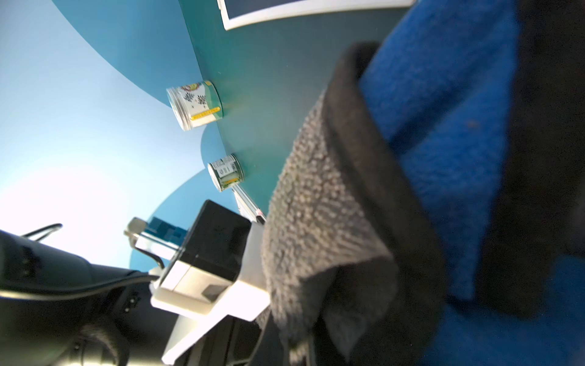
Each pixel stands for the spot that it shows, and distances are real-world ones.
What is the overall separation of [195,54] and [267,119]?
0.335 metres

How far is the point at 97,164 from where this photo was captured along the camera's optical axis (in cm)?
47.7

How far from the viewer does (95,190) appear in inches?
19.47

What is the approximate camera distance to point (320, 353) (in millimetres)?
63

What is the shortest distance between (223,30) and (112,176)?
1.477ft

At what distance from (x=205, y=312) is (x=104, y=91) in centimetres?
53.1

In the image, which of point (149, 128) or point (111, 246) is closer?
point (149, 128)

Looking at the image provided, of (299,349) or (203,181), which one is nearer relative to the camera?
(299,349)

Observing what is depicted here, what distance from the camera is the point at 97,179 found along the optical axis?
1.599 feet

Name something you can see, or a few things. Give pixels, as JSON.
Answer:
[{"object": "cloth", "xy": [317, 206]}]

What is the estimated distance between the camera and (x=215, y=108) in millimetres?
436

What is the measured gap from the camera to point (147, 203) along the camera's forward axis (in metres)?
0.572

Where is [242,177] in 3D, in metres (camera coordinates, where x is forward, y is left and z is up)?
(0.516, 0.124, -0.007)

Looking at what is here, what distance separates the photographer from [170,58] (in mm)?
463

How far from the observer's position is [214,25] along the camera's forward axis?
0.305m

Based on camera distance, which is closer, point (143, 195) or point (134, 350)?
point (134, 350)

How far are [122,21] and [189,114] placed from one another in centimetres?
21.1

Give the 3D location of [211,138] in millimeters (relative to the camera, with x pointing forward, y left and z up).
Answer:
(589, 231, 95)
